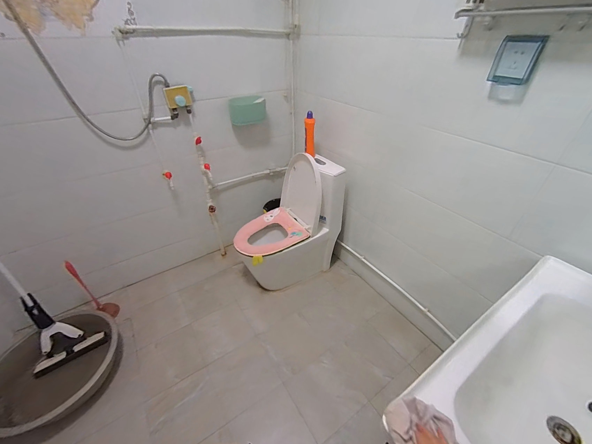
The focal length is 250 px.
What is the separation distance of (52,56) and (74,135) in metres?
0.297

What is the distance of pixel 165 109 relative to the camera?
1.274 m

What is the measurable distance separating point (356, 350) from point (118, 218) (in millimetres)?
1502

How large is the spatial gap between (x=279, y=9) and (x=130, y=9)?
0.701 metres

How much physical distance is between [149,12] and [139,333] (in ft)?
5.102

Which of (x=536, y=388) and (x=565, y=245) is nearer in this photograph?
(x=536, y=388)

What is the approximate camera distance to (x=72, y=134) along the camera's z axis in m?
1.131

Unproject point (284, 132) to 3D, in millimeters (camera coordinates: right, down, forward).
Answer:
(-76, -597, 1696)

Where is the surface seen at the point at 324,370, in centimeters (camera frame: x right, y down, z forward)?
(14.2, 73.5, 125.3)

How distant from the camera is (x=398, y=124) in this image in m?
1.278

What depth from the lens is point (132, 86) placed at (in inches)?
45.84

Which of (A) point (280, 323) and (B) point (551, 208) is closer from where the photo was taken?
(B) point (551, 208)

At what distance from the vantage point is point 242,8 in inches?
49.86

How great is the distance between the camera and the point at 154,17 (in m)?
1.134

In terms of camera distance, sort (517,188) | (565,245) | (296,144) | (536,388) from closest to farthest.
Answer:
1. (536,388)
2. (565,245)
3. (517,188)
4. (296,144)

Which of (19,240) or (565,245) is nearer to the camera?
(565,245)

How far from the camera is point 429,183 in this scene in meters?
1.243

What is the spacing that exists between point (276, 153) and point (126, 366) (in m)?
1.465

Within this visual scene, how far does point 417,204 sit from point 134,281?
1.766 m

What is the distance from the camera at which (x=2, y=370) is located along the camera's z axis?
1.129 meters

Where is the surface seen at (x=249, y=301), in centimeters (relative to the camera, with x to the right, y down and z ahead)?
(-28.4, 49.1, 155.9)

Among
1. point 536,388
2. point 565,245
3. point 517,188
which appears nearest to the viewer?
point 536,388

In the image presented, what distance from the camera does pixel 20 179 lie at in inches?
42.27
